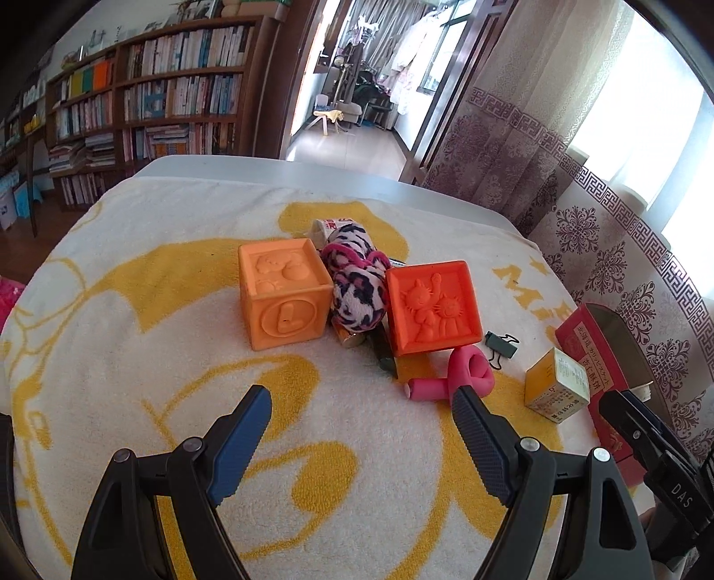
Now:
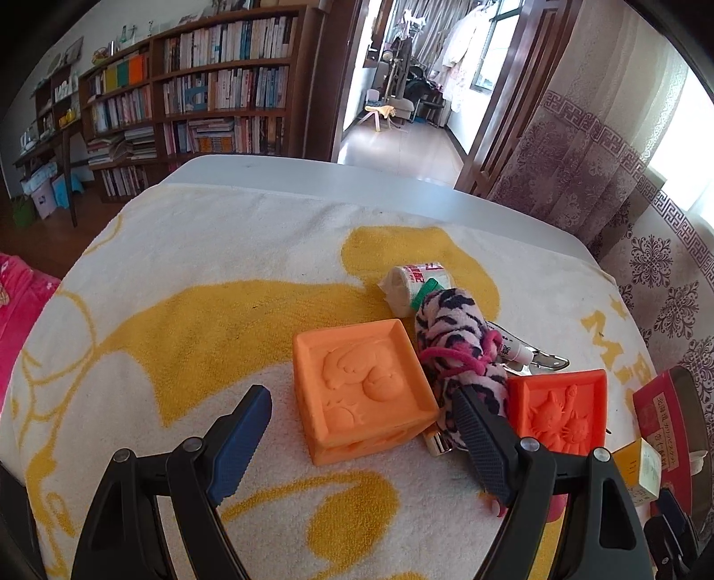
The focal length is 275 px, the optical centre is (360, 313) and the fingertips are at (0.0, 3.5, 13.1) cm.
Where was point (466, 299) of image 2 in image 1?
[358, 228]
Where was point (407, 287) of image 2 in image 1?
[323, 232]
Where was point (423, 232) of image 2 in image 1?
[345, 205]
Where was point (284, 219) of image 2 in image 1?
[234, 199]
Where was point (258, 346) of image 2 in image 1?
[214, 277]
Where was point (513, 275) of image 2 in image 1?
[424, 234]
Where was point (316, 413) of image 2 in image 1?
[250, 286]
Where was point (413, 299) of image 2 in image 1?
[327, 239]
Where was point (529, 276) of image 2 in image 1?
[440, 236]
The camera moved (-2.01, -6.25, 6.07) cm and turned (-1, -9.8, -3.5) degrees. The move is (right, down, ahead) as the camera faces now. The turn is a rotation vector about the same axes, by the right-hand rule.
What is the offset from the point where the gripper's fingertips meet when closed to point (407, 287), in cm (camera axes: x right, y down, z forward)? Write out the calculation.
Same point in image 1: (323, 232)
Lens distortion: too large to triangulate
Depth by eye ≈ 18.5 cm
Right of the camera = (x - centre x) · depth / focal length = (407 - 360) · 18.5 / 275 = 3.2 cm
Down from the camera = (y - centre y) · depth / focal length = (287 - 313) · 18.5 / 275 = -1.7 cm
From the fingertips = (right, down, depth) - fingertips = (3.2, -1.7, 18.5) - (0.0, 3.5, 13.1) = (3.2, -5.2, 5.4) cm
Between the fingers? no
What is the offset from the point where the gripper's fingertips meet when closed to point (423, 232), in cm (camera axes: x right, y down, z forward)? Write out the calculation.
Same point in image 1: (345, 205)
Lens distortion: too large to triangulate
Depth by eye ≈ 28.2 cm
Right of the camera ≈ 6.8 cm
Down from the camera ≈ -8.8 cm
From the fingertips = (right, down, depth) - fingertips = (6.8, -8.8, 28.2) - (0.0, 3.5, 13.1) = (6.8, -12.3, 15.1) cm
Between the fingers? no
